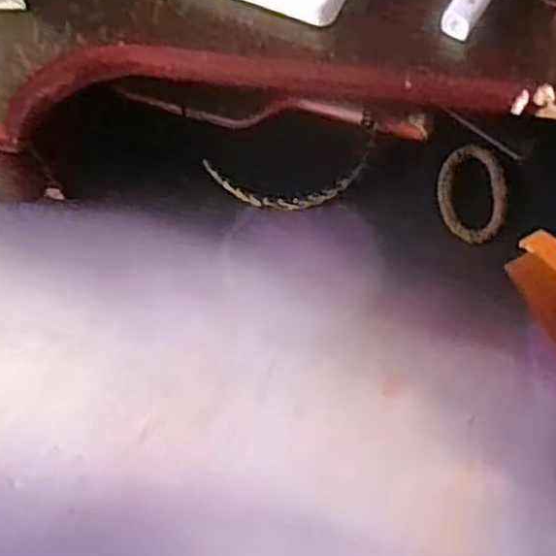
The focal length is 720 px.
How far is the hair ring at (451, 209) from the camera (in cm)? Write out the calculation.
Edges: (471, 144), (471, 245)
True span ~ 7.2 cm
Span in pixels = 245 - 144 = 101 px
Distance from the camera = focal length * true span / span in pixels = 720 * 7.2 / 101 = 51.3 cm
